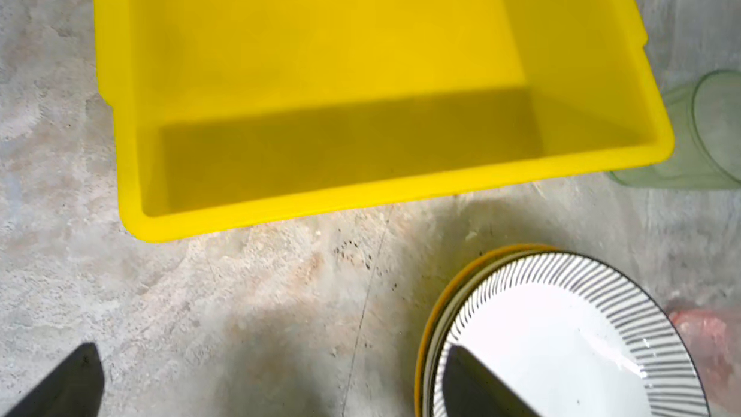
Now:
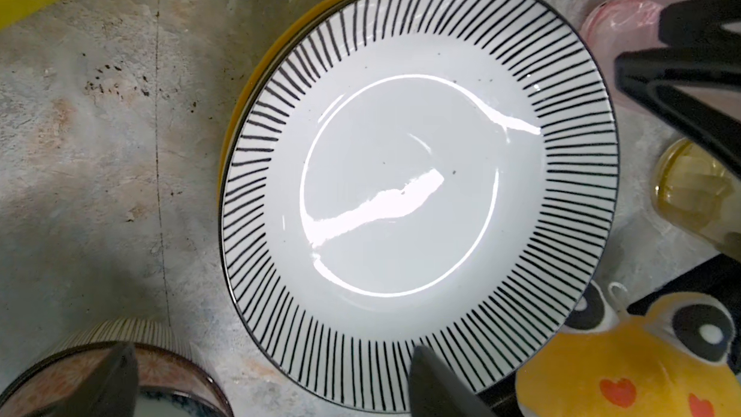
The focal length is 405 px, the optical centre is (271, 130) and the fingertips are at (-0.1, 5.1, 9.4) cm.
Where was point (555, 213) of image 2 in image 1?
out of view
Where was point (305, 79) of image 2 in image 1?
[483, 298]
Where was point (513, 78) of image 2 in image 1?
[623, 341]
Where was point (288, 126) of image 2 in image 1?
[465, 329]
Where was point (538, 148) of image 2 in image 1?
[644, 399]
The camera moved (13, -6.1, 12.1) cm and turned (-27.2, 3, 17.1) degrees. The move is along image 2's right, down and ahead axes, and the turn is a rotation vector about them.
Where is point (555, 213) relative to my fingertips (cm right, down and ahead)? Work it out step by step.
In image 1: out of view, so can't triangulate
Estimated depth ~ 22.0 cm
Right of the camera ~ 15.5 cm
Down from the camera ~ 4.2 cm
Offset = (right, down, depth) - fingertips = (15.5, 4.2, 22.0) - (-0.1, 5.1, 9.4) = (15.6, -0.9, 12.6) cm
Between the fingers? no
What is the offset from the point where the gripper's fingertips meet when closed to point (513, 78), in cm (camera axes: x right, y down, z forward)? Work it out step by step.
In image 1: (623, 341)
Lens distortion: small
Without the rotation = (623, 341) rotated by (27.2, -3, -17.1) degrees = (582, 36)
Disparity in x = 582 - 513 = 69 px
Pixels from centre = 582 - 271 = 311 px
Depth = (focal length * move right - pixels from centre * move ahead) / disparity = (405 * 13 - 311 * 12.1) / 69 = (5265 - 3763.1) / 69 = 1501.9 / 69 = 21.8 cm
Right of the camera ~ 13.1 cm
Down from the camera ~ -2.6 cm
Offset = (right, down, depth) - fingertips = (13.1, -2.6, 21.8) - (-0.1, 5.1, 9.4) = (13.2, -7.7, 12.4) cm
Between the fingers? no
